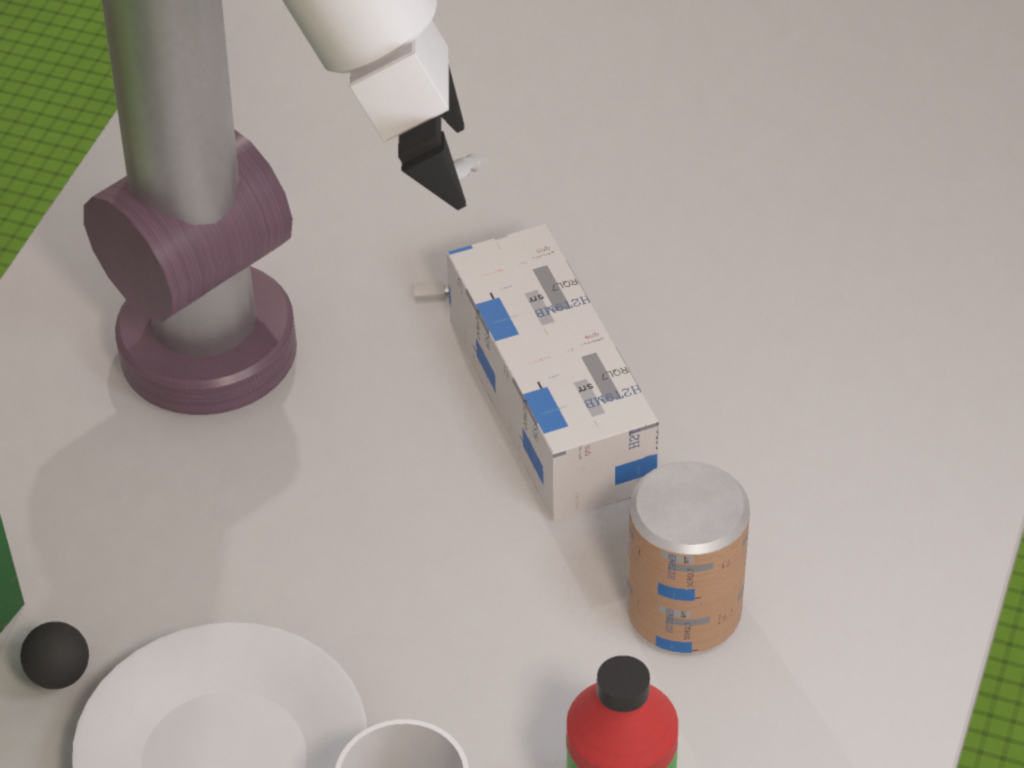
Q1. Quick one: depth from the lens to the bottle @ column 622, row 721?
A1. Around 140cm

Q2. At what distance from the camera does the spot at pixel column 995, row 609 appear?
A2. Around 161cm

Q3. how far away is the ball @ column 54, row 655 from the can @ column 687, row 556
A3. Around 40cm

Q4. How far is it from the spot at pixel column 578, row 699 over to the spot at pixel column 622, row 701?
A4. Around 5cm

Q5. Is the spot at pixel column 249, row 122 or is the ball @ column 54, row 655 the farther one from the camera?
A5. The spot at pixel column 249, row 122

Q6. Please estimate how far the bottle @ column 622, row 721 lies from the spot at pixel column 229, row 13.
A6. Around 85cm

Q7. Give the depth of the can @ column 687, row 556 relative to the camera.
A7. Around 151cm

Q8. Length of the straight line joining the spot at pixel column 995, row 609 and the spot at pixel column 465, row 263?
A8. Around 43cm

